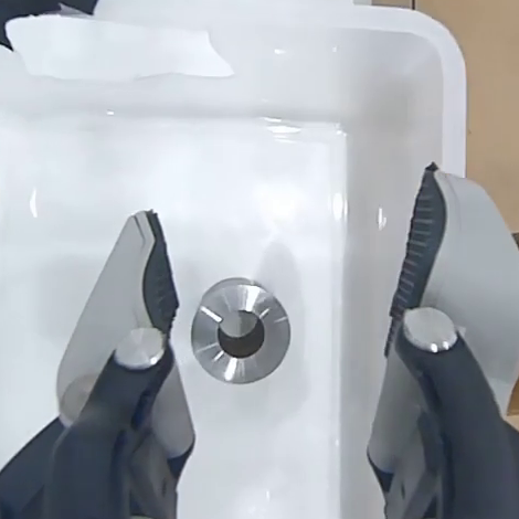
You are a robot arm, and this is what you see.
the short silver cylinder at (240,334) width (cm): 3.8
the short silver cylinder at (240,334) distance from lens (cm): 20.2
